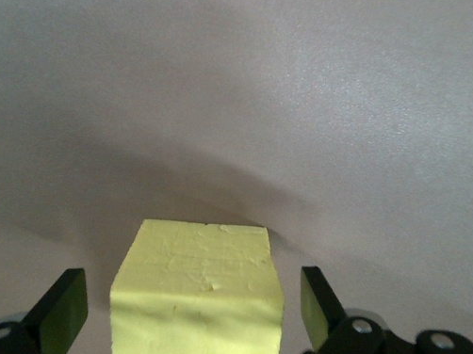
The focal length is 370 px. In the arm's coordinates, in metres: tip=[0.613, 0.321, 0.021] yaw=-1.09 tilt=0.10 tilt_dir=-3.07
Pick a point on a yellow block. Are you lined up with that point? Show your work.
Yellow block: at (198, 293)
Where the gripper would land: (194, 271)
Error right in the picture ≈ 0.006 m
Error up in the picture ≈ 0.016 m (measured in the arm's xy plane; from this camera angle, the point appears below the landing spot)
Picture right, in the arm's axes = (cos(yaw), sin(yaw)) = (cos(-1.09), sin(-1.09)) = (0.462, -0.887)
Picture up, in the arm's axes = (-sin(yaw), cos(yaw)) = (0.887, 0.462)
Move = error right · picture right + error up · picture up = 0.006 · (0.462, -0.887) + 0.016 · (0.887, 0.462) = (0.017, 0.002) m
Target = tip + move = (0.613, 0.321) + (0.017, 0.002) = (0.630, 0.323) m
Length of the move = √(0.017² + 0.002²) = 0.017 m
Lined up (within 0.02 m)? 0.017 < 0.02, so yes
